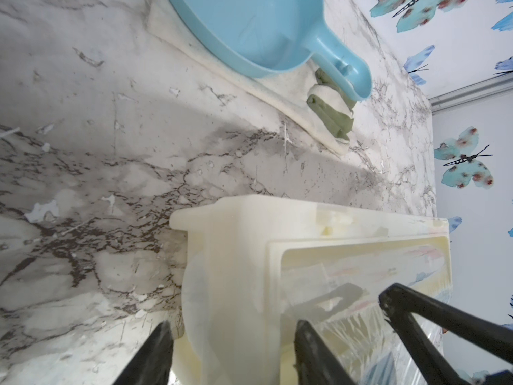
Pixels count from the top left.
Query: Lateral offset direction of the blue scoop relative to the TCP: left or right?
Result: Right.
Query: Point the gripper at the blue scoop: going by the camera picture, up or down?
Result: That's a move up.
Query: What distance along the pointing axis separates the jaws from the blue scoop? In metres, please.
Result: Approx. 0.169 metres.
